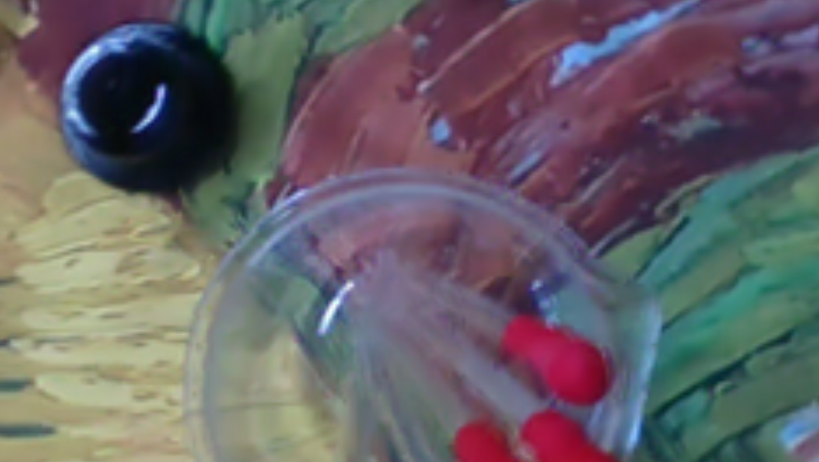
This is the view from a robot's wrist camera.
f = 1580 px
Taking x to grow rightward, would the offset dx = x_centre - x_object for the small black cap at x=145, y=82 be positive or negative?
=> Positive.
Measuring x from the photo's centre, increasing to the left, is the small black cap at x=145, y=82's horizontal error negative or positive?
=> Positive.
